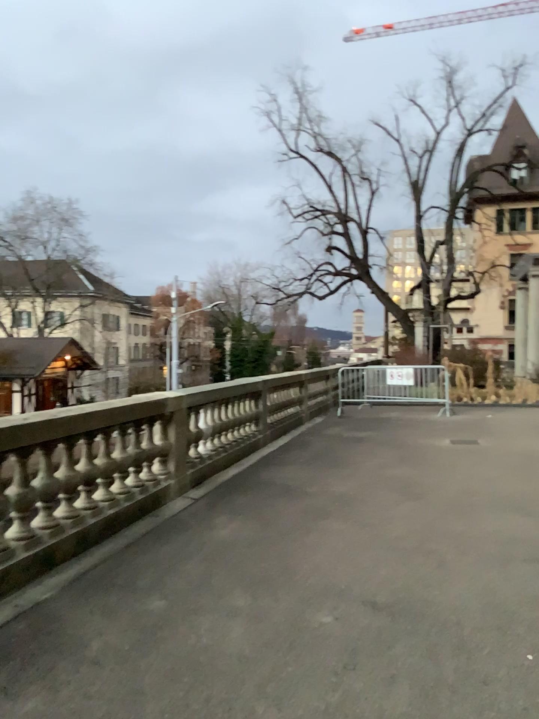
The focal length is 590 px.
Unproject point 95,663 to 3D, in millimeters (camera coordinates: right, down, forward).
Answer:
(-833, 1499, 2865)

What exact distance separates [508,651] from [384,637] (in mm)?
591

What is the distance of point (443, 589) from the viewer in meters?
3.62

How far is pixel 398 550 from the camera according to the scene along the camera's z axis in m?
4.34

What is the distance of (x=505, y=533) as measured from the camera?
15.2 feet

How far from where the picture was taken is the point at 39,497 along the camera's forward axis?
4117 millimetres

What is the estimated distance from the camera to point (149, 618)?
3.34m

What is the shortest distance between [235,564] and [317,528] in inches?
40.0

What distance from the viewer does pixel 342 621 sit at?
129 inches

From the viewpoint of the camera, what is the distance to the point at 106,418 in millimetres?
4805

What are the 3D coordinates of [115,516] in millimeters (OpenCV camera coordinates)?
(-1247, 1343, 4836)

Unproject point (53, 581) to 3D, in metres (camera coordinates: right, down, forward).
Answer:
(-1.38, 1.47, 3.81)

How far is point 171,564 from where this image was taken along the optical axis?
415 centimetres

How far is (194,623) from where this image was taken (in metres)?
3.27

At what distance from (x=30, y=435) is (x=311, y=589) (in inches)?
81.9
